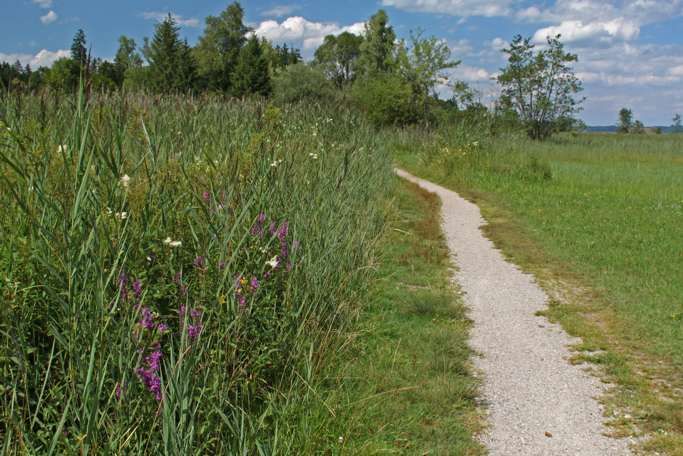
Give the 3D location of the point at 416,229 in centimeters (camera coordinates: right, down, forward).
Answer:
(125, 2, 796)

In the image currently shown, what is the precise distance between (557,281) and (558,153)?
2071cm

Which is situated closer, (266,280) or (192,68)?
(266,280)

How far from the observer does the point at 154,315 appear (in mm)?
2112

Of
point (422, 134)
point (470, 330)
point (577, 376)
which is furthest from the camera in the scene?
point (422, 134)

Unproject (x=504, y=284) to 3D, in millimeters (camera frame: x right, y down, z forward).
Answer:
(1894, 657, 5608)

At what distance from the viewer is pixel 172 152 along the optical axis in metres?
3.17

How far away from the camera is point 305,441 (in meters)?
2.46

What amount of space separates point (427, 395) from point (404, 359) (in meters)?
0.45

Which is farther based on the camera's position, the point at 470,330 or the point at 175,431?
the point at 470,330

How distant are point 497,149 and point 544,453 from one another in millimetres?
14096

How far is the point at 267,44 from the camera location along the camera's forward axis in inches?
2800

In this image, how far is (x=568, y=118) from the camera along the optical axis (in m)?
31.1

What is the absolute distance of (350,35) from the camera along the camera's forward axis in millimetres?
75358

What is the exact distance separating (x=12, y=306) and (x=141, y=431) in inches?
26.9

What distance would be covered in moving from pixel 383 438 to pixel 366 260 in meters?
2.14

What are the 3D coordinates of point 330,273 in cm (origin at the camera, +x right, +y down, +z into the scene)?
(-8, 34, 365)

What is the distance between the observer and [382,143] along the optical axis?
12170 mm

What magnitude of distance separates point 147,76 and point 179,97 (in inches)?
2078

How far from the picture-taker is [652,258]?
6.12m

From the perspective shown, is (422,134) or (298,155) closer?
(298,155)

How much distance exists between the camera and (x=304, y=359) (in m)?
3.00

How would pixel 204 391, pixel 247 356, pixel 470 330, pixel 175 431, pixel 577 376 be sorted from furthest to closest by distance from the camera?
pixel 470 330 → pixel 577 376 → pixel 247 356 → pixel 204 391 → pixel 175 431
